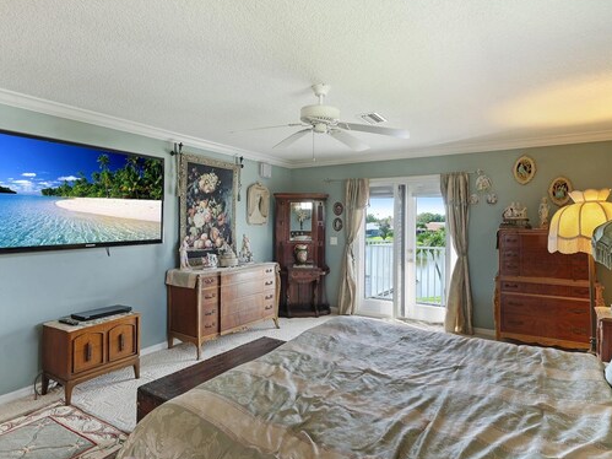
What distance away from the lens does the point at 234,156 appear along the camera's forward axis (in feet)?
16.9

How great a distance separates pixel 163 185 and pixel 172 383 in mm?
2492

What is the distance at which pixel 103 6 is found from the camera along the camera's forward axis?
1.77 m

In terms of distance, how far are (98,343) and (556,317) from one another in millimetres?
4594

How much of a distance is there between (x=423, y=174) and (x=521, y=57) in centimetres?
293

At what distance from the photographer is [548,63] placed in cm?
228

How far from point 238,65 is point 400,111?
1.64 meters

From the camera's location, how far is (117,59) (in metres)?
2.33

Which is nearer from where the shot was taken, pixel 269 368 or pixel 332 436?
pixel 332 436

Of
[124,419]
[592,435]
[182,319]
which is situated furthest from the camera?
[182,319]

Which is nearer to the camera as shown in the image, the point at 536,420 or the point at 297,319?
the point at 536,420

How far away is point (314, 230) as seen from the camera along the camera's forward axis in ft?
19.1

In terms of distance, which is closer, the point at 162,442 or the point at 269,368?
the point at 162,442

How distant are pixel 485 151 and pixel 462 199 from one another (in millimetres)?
688

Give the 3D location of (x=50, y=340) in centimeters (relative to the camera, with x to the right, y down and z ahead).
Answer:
(-218, 95, 309)

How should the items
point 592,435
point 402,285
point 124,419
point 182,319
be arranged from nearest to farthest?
point 592,435
point 124,419
point 182,319
point 402,285

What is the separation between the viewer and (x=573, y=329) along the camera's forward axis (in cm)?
376

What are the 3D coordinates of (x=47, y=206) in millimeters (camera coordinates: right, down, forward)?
(-2265, -201, 3135)

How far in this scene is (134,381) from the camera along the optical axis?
3396 millimetres

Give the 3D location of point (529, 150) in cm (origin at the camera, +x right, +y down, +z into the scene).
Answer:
(281, -100, 440)

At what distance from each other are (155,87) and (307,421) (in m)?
2.65

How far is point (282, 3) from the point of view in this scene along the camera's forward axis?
171 centimetres

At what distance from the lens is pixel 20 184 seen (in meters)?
2.96
